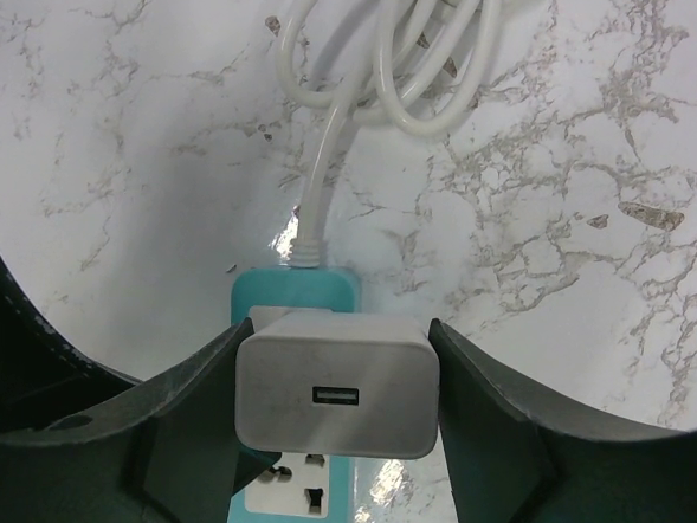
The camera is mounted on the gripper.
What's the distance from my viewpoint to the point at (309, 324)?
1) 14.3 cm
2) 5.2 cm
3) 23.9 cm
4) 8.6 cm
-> 1
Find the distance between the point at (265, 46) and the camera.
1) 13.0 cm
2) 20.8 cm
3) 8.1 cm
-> 2
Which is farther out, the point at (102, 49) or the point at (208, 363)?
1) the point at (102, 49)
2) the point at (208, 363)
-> 1
